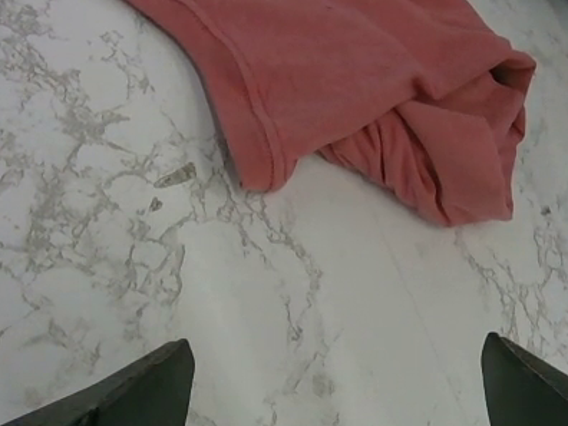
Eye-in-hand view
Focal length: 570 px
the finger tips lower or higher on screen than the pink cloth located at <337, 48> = lower
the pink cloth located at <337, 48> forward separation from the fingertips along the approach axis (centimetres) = 24
